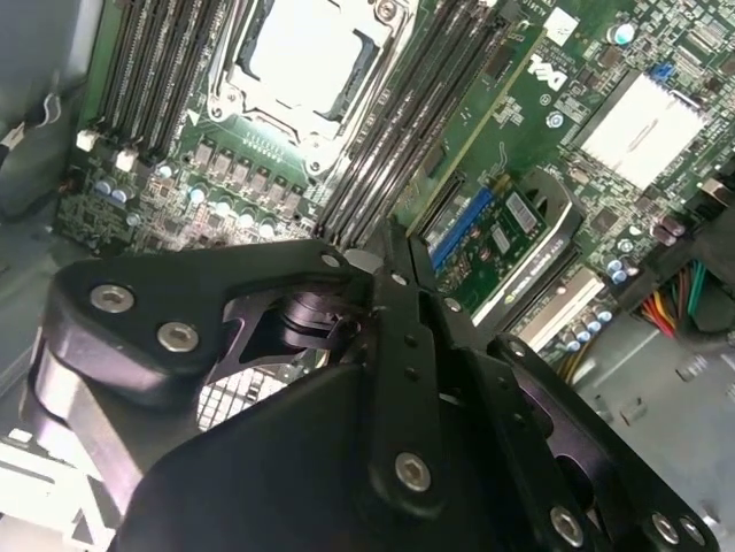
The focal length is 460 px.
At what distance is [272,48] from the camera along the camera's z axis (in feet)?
0.682

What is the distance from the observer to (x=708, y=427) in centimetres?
21.1

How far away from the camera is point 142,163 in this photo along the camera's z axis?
0.743ft

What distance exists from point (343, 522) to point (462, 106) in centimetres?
20.3

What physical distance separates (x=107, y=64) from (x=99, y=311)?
0.660ft

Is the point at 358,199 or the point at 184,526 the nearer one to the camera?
the point at 184,526

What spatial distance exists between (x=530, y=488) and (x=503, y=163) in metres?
0.198

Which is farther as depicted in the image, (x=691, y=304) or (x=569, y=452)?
(x=691, y=304)

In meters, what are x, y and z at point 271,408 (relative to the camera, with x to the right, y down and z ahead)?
(-0.015, 0.022, 0.073)

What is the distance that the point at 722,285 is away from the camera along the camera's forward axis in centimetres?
22.5

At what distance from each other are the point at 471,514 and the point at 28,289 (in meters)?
0.221

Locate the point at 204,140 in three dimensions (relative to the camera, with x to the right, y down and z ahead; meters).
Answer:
(-0.084, -0.068, 0.236)

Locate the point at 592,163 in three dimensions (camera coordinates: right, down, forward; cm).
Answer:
(11.9, -5.7, 23.8)

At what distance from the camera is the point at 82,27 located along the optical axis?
20.9 centimetres

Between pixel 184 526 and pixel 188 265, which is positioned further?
pixel 188 265

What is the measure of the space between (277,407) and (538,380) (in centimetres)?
7.1

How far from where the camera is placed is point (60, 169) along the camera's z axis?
0.243 meters

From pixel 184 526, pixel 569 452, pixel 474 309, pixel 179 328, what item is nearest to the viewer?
pixel 184 526

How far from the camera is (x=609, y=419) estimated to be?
25.9 centimetres

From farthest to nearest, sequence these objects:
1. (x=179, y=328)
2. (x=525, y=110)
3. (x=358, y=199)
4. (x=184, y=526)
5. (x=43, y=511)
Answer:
(x=43, y=511) > (x=358, y=199) > (x=525, y=110) > (x=179, y=328) > (x=184, y=526)

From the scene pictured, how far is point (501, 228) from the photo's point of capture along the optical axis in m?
0.214

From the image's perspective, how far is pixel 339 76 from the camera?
214mm

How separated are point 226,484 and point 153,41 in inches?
8.72
